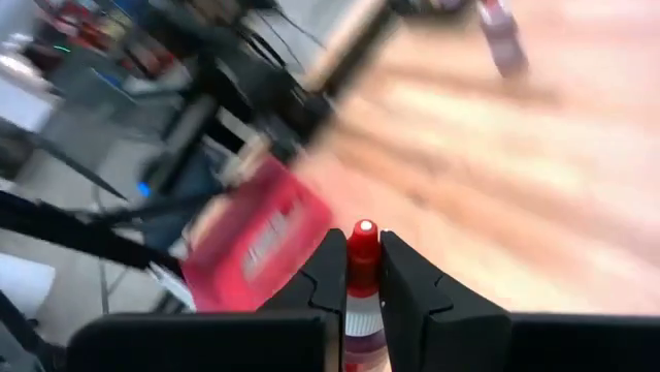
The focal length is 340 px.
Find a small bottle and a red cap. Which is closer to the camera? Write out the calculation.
Small bottle: pixel (498, 25), depth: about 39.9 cm
Red cap: pixel (363, 244), depth: about 9.3 cm
Compare the depths: 9.3 < 39.9
Answer: red cap
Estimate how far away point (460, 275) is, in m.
0.368
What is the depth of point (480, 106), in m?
0.457
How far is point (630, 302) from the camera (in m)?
0.276
